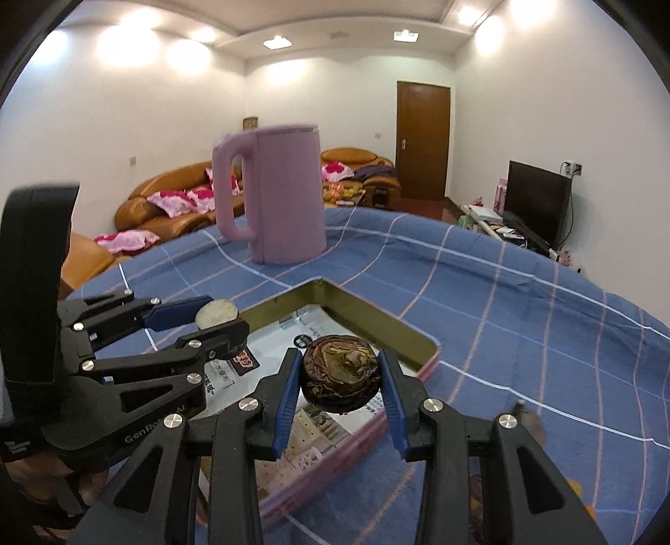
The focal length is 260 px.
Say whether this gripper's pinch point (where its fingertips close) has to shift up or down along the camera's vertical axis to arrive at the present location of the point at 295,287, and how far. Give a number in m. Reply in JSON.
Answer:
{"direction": "up", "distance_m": 0.038}

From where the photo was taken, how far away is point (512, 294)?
277 millimetres

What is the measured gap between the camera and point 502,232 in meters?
1.496

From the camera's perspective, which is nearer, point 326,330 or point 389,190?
point 326,330

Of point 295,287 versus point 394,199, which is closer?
point 295,287

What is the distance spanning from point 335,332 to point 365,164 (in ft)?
12.363

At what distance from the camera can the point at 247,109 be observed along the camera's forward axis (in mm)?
3513

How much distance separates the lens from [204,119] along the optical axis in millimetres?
2683

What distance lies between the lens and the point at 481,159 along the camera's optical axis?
2405 mm

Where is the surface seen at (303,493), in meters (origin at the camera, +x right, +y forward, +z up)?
(-0.019, 0.110, -0.115)

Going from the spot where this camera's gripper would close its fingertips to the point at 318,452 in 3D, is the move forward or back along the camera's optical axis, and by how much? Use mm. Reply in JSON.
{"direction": "forward", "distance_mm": 24}

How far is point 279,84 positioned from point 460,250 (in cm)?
461.1

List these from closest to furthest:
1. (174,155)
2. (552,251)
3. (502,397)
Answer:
(502,397) < (552,251) < (174,155)

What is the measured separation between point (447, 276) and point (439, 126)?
13.906ft

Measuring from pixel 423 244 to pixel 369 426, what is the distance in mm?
292

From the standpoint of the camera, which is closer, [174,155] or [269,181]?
[269,181]

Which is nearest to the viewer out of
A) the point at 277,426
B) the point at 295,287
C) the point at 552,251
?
the point at 277,426

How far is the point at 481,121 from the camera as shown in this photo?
2.222 metres

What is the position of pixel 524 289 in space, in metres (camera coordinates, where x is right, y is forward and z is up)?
(0.242, 0.271, -0.001)

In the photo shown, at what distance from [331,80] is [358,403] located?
457.0 centimetres

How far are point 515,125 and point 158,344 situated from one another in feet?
8.731

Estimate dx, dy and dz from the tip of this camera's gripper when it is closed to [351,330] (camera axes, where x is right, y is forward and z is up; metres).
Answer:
(0.013, 0.133, -0.006)

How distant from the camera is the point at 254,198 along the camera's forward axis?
0.346m

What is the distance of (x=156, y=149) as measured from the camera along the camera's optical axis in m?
2.054

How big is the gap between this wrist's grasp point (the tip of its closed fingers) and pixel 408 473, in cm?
10.0

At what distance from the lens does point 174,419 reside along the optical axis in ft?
0.203

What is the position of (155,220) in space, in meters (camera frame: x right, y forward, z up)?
(-1.579, 1.758, 0.586)
